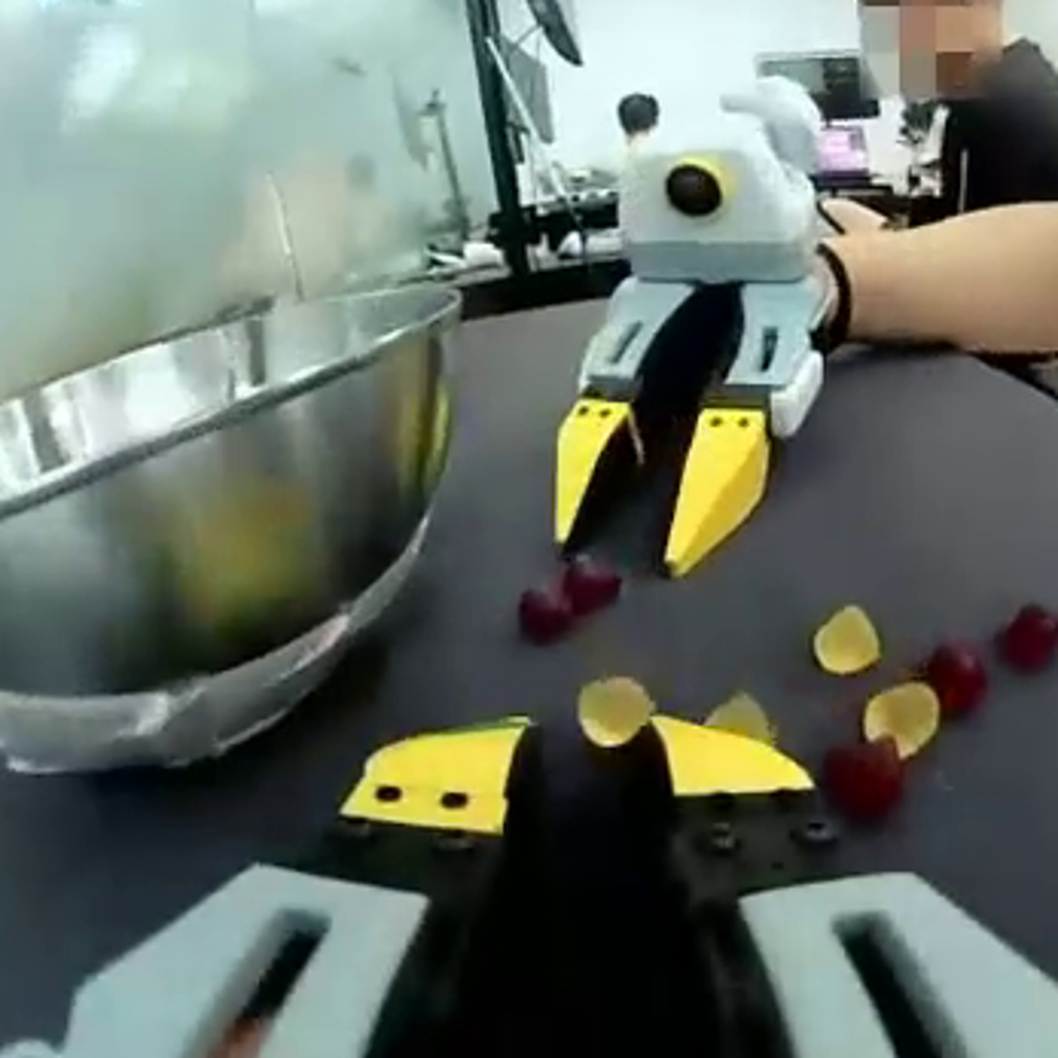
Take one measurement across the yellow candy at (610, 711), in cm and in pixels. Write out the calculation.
Physical size ≈ 1.7 cm
Opposite edges: (577, 711), (654, 711)
Apparent size = 654 − 577 = 77 px
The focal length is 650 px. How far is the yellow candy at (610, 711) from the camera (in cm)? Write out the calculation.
Depth = focal length × physical size / apparent size = 650 × 1.7 / 77 = 14.4 cm
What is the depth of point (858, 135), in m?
2.796
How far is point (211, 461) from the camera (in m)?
0.079
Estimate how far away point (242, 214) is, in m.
0.869
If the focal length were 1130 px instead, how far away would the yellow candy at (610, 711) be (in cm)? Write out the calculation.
Depth = focal length × physical size / apparent size = 1130 × 1.7 / 77 = 24.9 cm
